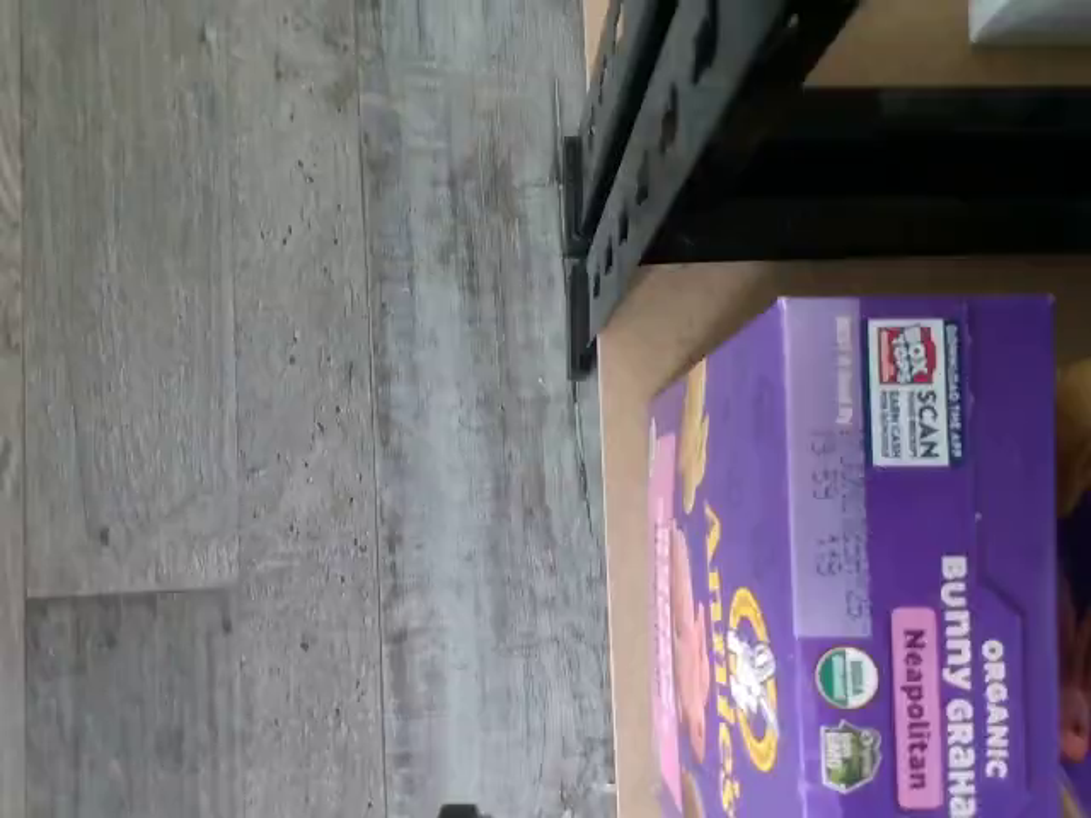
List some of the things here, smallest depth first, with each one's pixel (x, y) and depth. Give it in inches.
purple cracker box: [851, 506]; 6.7 in
black metal shelf: [701, 137]; 7.1 in

